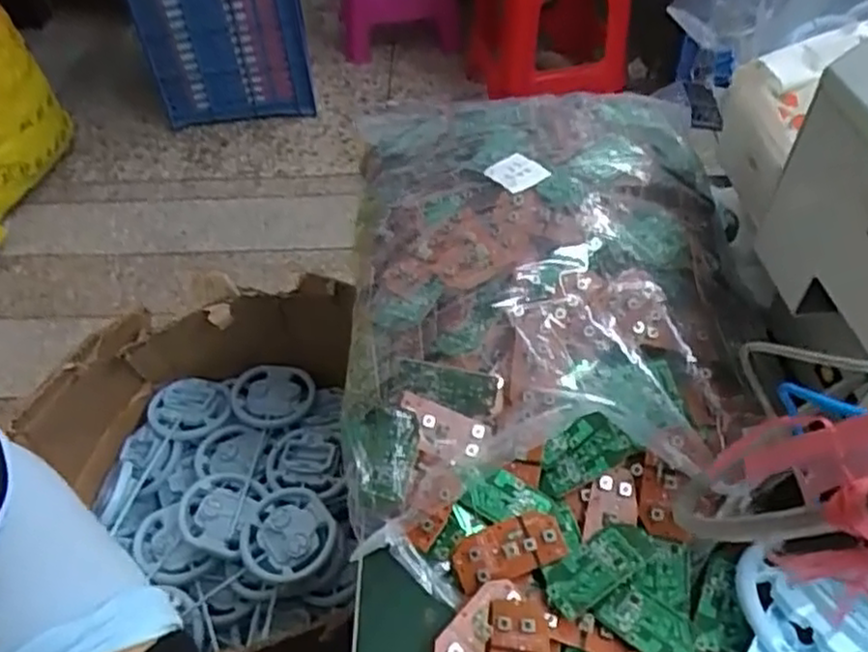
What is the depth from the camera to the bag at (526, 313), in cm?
48.9
